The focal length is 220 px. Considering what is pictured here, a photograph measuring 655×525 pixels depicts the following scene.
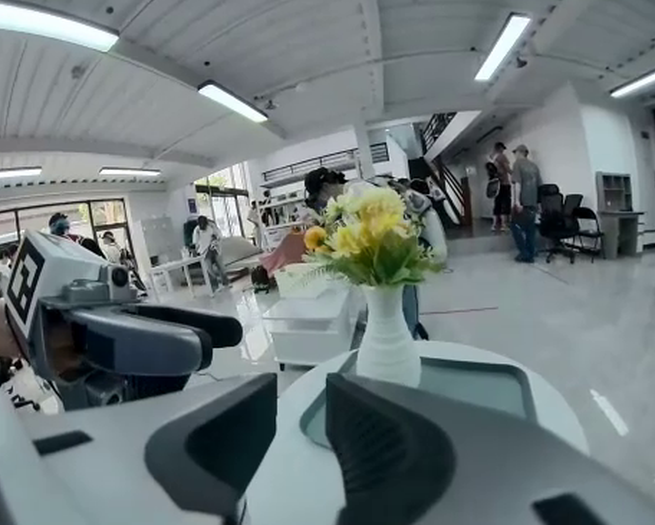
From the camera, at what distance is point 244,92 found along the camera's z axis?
93.22 inches

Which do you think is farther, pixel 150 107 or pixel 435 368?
pixel 150 107

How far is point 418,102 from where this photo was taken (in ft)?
10.917

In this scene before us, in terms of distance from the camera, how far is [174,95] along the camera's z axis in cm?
189.9

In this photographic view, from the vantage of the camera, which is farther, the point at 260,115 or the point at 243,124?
the point at 243,124

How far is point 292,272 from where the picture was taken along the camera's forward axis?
1.541 meters

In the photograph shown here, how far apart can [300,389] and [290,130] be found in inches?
181.61

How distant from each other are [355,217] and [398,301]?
12.9 cm

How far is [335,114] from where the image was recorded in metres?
3.619

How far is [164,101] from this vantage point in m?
1.917

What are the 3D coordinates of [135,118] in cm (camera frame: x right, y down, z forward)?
(-254.6, -202.0, 196.6)

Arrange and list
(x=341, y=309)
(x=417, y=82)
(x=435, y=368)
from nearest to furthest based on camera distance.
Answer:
(x=435, y=368), (x=341, y=309), (x=417, y=82)

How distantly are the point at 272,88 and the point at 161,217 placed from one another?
426.3cm

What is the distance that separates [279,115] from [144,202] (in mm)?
4070

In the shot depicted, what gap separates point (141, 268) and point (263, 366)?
16.006ft

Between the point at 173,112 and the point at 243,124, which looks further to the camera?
the point at 243,124

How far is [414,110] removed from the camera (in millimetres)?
3409

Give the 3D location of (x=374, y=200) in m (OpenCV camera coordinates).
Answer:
(0.063, -0.082, 0.285)

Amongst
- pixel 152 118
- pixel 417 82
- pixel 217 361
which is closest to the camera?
pixel 217 361

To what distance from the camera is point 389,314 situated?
0.295 metres

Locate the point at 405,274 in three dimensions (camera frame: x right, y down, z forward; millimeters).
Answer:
(96, 14, 262)

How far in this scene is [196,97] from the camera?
2.097 metres

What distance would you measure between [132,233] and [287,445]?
19.939ft
